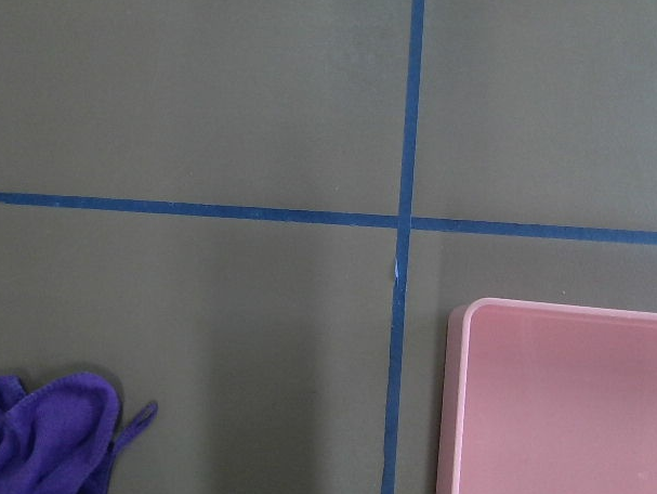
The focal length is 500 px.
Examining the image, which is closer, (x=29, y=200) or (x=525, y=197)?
(x=525, y=197)

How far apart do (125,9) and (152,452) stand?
1.216 ft

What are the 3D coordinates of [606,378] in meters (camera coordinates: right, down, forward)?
(0.213, 0.101, 0.381)

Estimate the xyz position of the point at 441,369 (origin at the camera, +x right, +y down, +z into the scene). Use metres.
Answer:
(0.088, 0.096, 0.392)

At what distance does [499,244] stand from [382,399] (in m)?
0.153

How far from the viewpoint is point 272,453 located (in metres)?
0.397

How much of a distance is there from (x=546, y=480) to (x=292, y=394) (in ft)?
0.668

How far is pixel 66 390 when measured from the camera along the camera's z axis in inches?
15.63

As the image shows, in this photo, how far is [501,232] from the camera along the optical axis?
39.6 centimetres

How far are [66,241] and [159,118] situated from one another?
128 mm

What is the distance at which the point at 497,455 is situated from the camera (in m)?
0.383

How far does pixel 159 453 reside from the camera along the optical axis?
0.404m

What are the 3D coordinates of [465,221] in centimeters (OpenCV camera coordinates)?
(11.0, -2.0, 39.8)

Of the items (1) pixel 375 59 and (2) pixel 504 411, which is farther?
(1) pixel 375 59

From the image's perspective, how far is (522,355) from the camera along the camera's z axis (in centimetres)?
38.6

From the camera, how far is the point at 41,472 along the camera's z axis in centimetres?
36.6

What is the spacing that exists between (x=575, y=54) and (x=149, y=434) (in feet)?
1.510

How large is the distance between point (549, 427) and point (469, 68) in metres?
0.289

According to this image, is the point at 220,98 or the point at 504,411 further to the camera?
the point at 220,98

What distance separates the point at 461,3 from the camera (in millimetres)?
409

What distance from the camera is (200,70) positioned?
1.380 ft
